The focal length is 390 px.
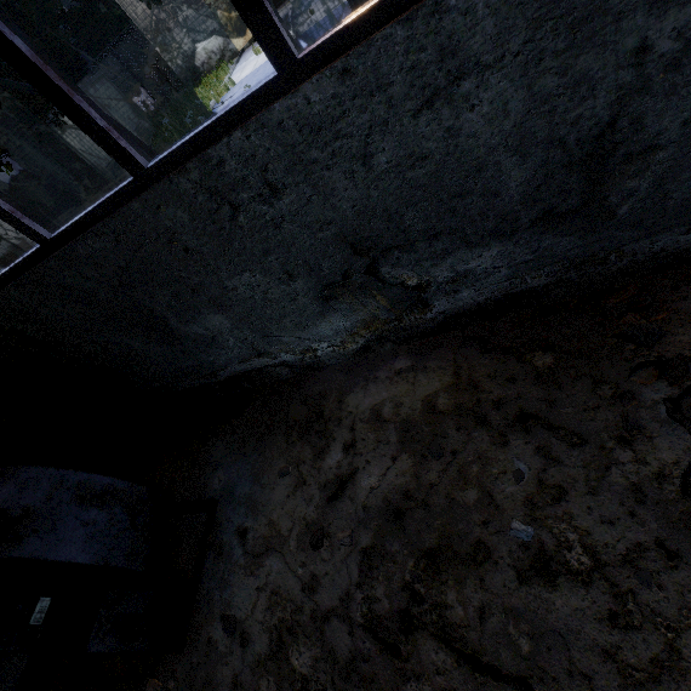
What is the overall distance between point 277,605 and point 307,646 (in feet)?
1.47

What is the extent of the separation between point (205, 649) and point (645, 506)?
12.5 ft

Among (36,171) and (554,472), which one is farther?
(36,171)

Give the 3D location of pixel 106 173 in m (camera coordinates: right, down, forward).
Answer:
(-10.74, -7.74, 17.52)

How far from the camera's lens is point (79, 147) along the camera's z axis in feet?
54.9

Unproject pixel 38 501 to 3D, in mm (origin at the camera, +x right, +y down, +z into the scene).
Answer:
(-2408, 1218, 3122)

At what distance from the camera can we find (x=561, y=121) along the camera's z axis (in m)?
2.25

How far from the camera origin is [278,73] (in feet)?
7.14

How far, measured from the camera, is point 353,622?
10.00 ft

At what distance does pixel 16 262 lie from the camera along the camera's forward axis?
11.7 feet

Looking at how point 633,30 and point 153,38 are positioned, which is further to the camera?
point 153,38

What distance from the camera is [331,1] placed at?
16116 mm

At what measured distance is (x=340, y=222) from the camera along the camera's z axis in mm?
2940

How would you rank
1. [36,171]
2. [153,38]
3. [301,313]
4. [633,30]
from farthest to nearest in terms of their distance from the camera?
[153,38] → [36,171] → [301,313] → [633,30]

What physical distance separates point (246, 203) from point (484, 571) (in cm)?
315

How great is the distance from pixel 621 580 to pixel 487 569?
0.79 metres

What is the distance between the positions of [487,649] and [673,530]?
54.1 inches

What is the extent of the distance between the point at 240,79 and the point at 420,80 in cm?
1936

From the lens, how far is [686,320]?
2.87 meters

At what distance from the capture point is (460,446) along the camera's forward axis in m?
3.31

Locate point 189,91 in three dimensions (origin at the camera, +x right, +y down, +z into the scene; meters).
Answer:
(-9.20, -15.09, 22.89)

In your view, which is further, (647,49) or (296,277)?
(296,277)

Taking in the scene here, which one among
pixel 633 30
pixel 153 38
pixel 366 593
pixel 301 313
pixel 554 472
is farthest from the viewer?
pixel 153 38
